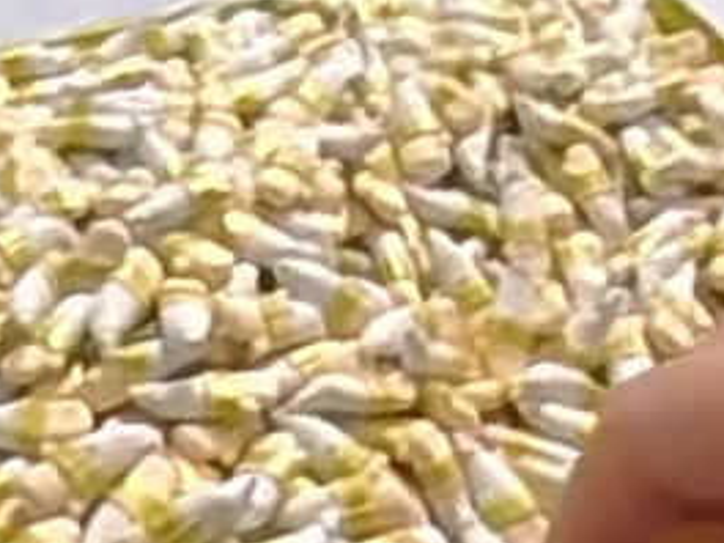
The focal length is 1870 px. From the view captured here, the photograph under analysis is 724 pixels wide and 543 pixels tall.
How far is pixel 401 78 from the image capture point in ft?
1.17

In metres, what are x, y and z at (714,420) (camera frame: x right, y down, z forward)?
(0.045, 0.019, 0.249)

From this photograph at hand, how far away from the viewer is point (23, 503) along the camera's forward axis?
26.3 cm

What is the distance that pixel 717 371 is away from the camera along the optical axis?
0.816 feet

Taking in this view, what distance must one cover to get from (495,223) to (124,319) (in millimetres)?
84

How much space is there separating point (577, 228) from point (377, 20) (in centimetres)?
6.8

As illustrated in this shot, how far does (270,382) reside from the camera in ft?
0.93

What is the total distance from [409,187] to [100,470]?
9.6 centimetres

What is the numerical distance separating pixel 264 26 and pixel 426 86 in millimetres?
43

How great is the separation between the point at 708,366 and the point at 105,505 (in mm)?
85

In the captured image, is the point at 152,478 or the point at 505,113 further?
the point at 505,113

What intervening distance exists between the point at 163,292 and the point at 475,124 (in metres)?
0.08

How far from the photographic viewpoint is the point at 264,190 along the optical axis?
1.016 ft

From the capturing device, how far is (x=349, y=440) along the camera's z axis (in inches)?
11.15

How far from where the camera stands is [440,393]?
29.7 cm

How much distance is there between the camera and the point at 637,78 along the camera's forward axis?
370 millimetres

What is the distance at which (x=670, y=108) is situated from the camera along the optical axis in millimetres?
366

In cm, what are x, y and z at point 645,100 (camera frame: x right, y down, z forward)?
(5.3, -3.2, 36.3)

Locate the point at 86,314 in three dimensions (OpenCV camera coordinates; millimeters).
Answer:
(-42, 7, 282)
